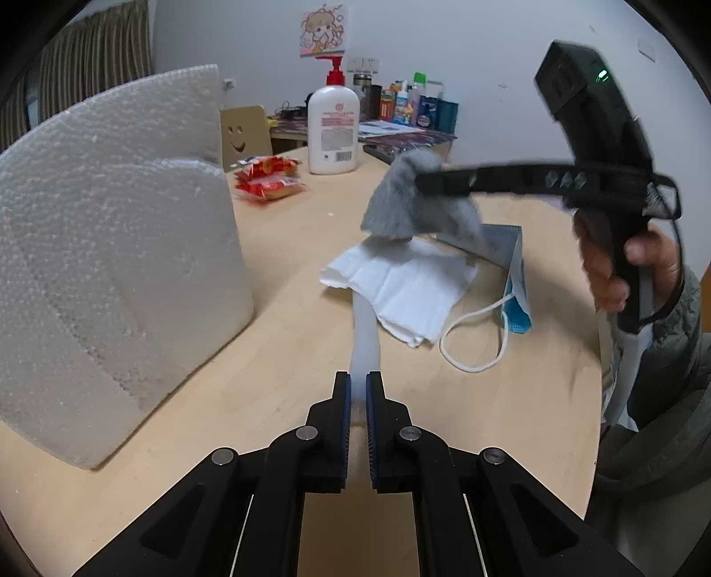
Give the pixel coordinates of the face mask. -> (515, 284)
Locate a white cloth and estimate the distance from the camera (centimetres). -> (400, 284), 20 centimeters
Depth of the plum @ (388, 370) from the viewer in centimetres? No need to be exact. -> Not visible
At which pixel can you see the counter, and how far away, in centimetres? -> (289, 337), 17 centimeters
